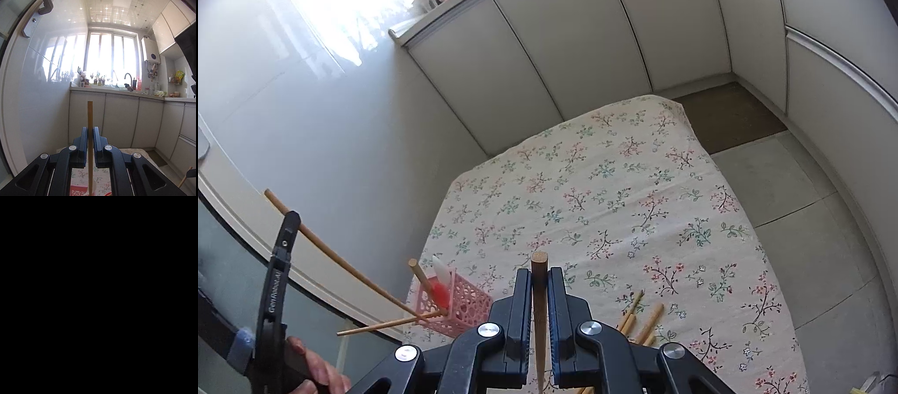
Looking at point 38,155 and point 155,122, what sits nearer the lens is point 38,155.
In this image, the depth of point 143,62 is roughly 156.9 cm.
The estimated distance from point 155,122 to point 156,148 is 40.1 cm.
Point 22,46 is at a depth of 15.2 cm.
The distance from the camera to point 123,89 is 143.6 cm.
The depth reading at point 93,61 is 173.0 cm.
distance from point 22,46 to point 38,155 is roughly 57.0 cm
